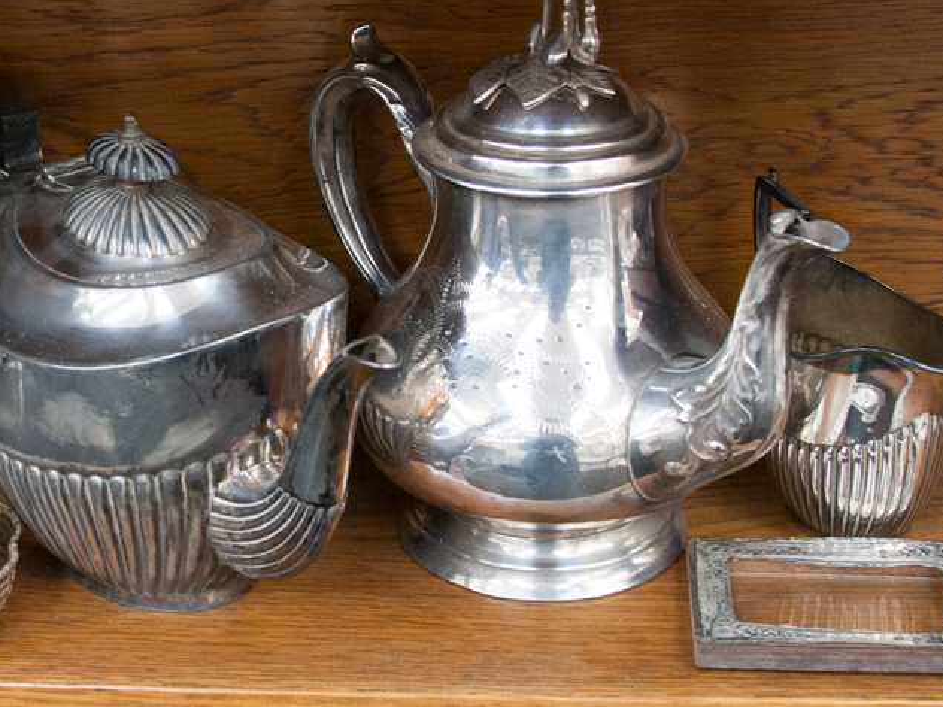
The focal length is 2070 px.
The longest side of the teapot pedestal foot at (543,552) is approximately 10.0 cm.
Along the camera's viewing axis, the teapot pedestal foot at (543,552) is 75.2 cm out.
